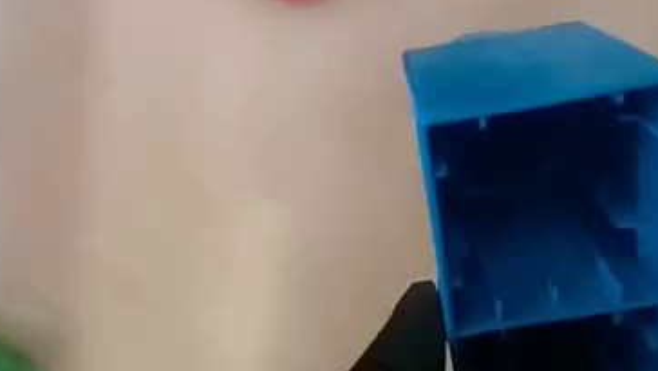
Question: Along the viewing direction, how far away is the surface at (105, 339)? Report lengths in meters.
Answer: 0.30

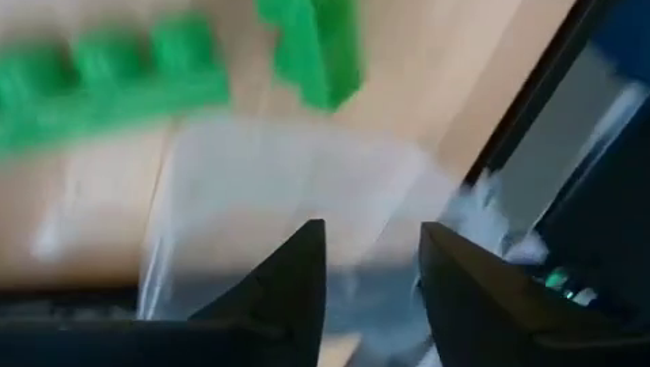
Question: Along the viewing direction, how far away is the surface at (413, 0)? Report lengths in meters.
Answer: 0.24

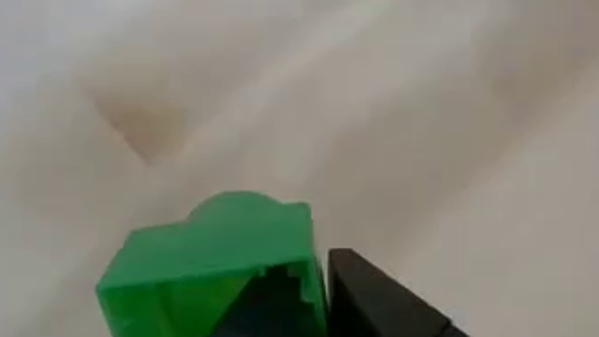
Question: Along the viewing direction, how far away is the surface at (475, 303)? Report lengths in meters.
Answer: 0.26

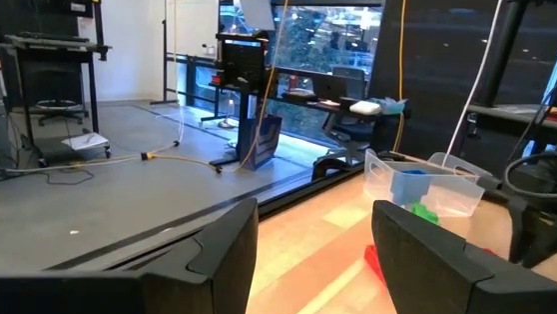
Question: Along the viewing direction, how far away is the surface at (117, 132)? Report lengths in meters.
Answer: 3.55

